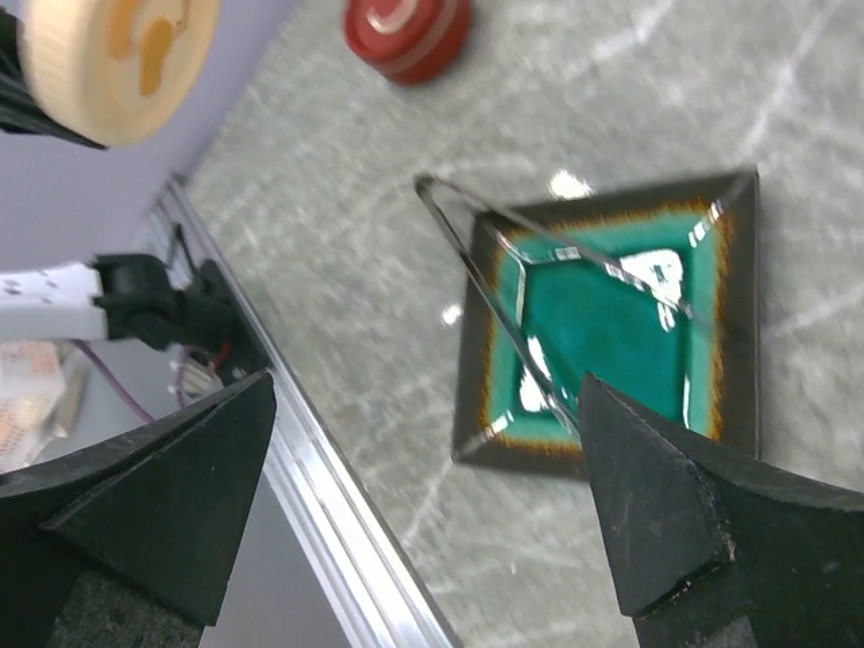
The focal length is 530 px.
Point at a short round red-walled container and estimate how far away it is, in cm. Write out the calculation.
Pixel: (409, 39)
Edge pixels: (347, 42), (465, 42)
Size in the image = 465 − 347 = 118 px
True size ≈ 11.3 cm
Depth = focal length × true size ÷ size in the image = 530 × 11.3 ÷ 118 = 50.8 cm
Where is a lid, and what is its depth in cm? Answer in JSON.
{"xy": [382, 27], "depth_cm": 48.7}
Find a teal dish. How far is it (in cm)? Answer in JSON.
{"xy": [586, 323], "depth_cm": 38.2}
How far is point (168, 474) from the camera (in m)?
0.09
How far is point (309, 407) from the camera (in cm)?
53.9
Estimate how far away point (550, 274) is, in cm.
40.5
